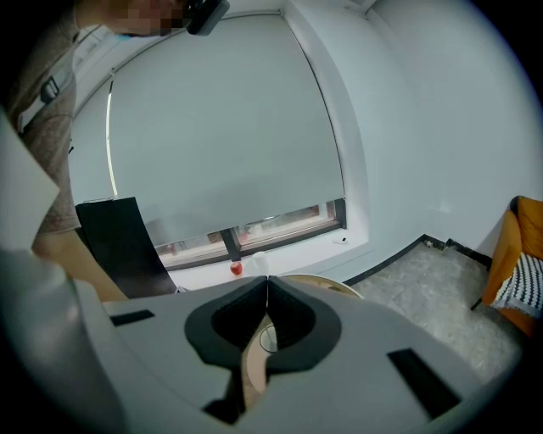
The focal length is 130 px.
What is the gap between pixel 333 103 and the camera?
645 millimetres

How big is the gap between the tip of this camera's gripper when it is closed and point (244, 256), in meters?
0.924

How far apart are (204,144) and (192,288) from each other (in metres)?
0.930

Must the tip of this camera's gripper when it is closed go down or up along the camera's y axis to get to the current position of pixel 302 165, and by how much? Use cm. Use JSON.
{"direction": "up", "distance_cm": 36.7}

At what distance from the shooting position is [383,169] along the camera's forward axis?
0.631m

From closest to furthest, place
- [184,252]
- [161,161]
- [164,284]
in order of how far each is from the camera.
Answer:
[164,284]
[161,161]
[184,252]

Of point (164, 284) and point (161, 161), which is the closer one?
point (164, 284)

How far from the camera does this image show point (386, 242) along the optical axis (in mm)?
781

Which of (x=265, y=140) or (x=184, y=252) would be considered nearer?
(x=265, y=140)

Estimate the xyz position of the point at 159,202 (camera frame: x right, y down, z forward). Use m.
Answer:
(-0.753, -0.090, 0.716)

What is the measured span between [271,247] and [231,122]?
0.917 meters

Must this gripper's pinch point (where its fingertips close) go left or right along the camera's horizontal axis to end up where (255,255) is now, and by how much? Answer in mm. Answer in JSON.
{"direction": "left", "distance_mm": 84}

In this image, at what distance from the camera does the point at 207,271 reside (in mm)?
853

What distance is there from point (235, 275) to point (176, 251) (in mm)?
735

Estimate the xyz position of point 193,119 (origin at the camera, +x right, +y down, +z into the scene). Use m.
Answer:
(-0.485, -0.605, 0.620)

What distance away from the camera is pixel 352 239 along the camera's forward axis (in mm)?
824

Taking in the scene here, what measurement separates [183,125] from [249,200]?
2.138 feet

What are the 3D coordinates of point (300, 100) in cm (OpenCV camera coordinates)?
(19.9, -75.4, 66.3)

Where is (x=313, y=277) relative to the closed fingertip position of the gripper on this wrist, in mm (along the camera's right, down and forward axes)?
(207, 237, 440)

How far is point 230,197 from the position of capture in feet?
2.513

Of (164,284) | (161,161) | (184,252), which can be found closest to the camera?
(164,284)

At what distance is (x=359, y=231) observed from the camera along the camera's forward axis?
0.826 m

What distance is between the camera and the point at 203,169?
706 millimetres

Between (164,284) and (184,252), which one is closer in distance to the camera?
(164,284)

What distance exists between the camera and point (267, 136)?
70.4 cm

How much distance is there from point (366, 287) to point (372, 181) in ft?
2.634

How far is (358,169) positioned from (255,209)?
693 mm
